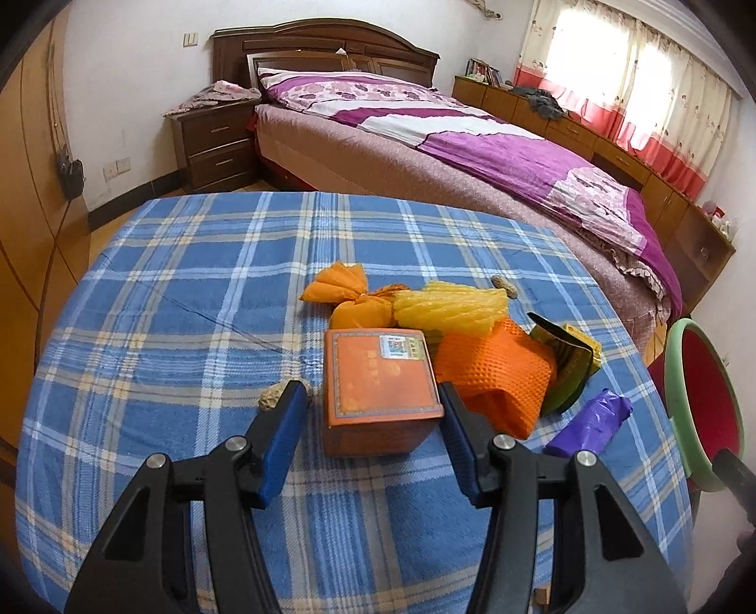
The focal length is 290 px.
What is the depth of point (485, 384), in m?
0.131
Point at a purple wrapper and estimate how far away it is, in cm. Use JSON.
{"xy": [591, 429], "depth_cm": 13.2}
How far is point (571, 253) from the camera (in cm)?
32.2
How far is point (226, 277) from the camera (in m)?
0.199
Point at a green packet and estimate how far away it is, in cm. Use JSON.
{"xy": [573, 354], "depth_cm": 14.6}
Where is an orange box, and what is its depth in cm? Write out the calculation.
Pixel: (384, 405)
Endpoints: (324, 392), (437, 392)
Apparent size = 437 − 324 = 113 px
Actual size ≈ 4.2 cm
Distance from the camera = focal length × actual size ÷ apparent size = 290 × 4.2 ÷ 113 = 10.8 cm
